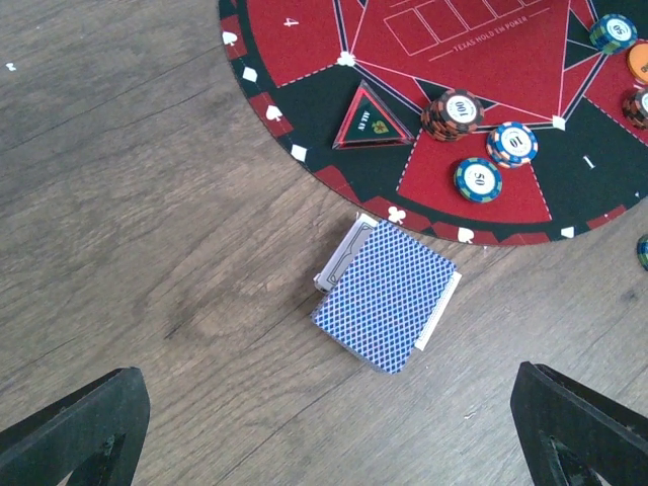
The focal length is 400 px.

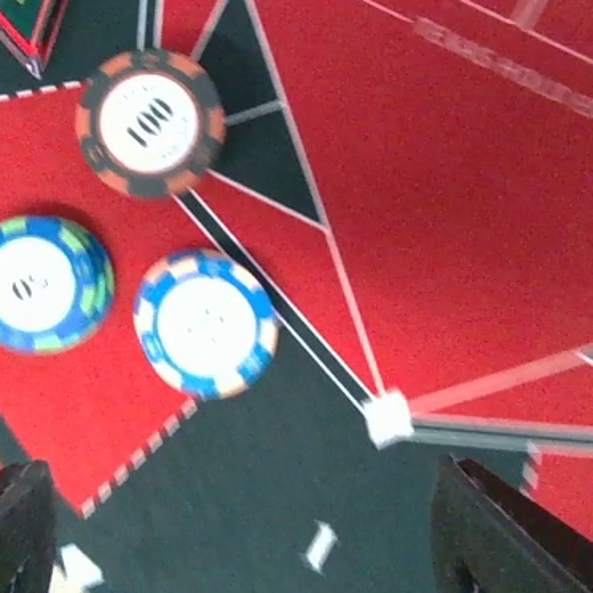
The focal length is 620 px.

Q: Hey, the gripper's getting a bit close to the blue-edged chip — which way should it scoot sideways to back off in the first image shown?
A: Left.
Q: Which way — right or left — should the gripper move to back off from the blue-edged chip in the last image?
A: Right.
